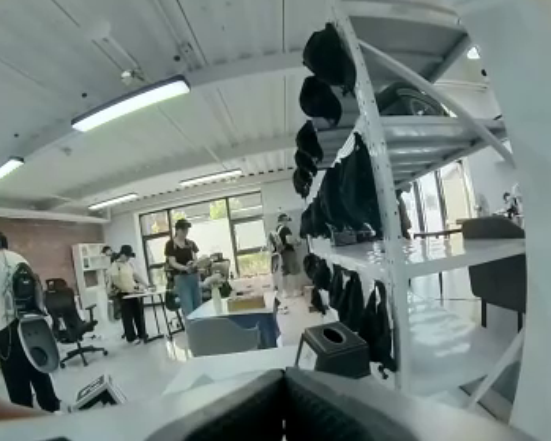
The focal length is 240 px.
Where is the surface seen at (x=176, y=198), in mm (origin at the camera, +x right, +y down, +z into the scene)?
(-1934, -457, 4493)

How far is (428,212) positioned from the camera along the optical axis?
5245 mm

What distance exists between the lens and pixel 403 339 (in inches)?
20.12

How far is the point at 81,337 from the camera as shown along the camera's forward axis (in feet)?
7.358

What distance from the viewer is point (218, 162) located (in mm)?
3929

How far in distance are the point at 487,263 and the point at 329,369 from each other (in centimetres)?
94.3

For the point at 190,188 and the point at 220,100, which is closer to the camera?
the point at 220,100

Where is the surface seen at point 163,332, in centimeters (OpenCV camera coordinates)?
(-180.0, 172.9, 331.0)

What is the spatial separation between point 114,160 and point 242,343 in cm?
362.3

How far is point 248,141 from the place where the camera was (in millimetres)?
3884

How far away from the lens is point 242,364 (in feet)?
2.305

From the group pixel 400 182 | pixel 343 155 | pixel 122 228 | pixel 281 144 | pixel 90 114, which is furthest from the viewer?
pixel 122 228

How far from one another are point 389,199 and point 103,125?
328.8 centimetres

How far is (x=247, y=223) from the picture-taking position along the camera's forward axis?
14.837ft

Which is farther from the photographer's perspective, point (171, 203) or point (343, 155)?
point (171, 203)

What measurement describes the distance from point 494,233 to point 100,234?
609.9 cm

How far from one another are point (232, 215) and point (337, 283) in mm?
3673

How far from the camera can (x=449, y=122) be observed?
0.610m

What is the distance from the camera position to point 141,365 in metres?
2.191

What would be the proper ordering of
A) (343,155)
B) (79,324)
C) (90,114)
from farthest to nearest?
(79,324) > (90,114) > (343,155)

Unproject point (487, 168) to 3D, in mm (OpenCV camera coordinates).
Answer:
(5517, -1552, 4983)

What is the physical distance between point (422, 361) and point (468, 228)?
63.4cm

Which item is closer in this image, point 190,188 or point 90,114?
point 90,114
